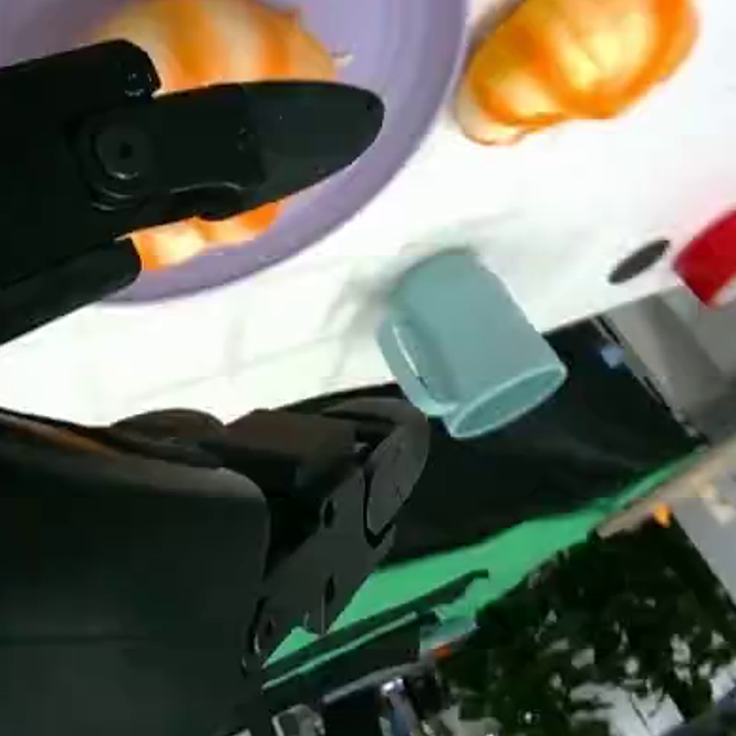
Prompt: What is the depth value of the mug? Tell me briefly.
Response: 438 millimetres or so.

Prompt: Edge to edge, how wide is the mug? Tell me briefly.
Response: Somewhere near 87 millimetres.

